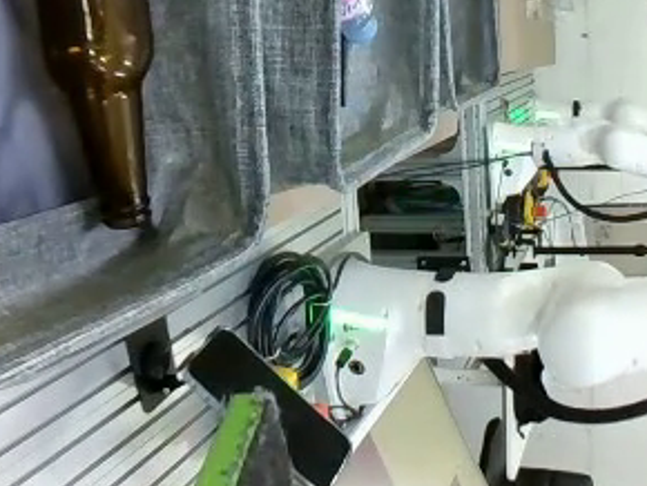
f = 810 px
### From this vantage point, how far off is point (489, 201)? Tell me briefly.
Point (489, 201) appears at a camera distance of 210.9cm.

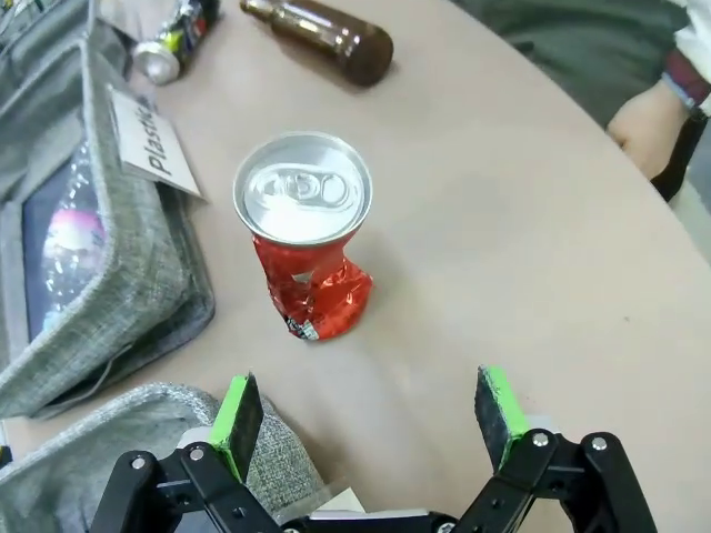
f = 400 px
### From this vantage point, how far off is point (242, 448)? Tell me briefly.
Point (242, 448) appears at a camera distance of 11.4cm.

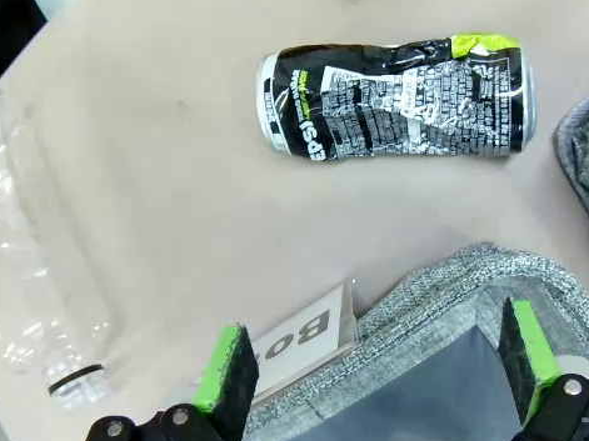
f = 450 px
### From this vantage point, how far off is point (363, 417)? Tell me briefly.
Point (363, 417) appears at a camera distance of 23.2cm.

